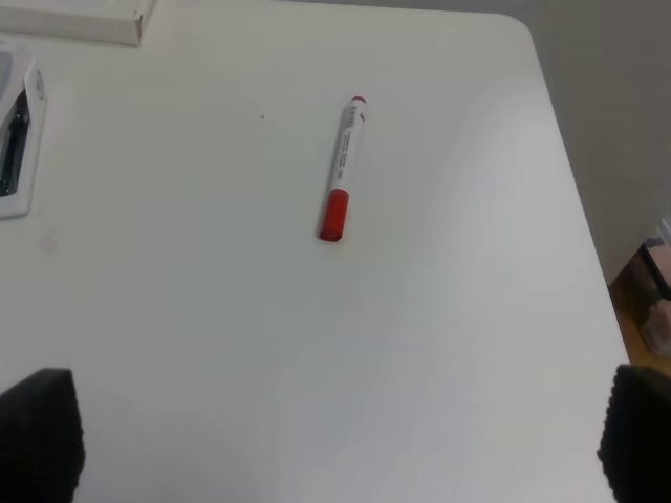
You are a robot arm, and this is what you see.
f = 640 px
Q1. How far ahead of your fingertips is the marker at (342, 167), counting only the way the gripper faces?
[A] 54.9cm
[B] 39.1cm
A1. [B] 39.1cm

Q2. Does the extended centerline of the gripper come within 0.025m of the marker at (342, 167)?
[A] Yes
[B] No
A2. [B] No

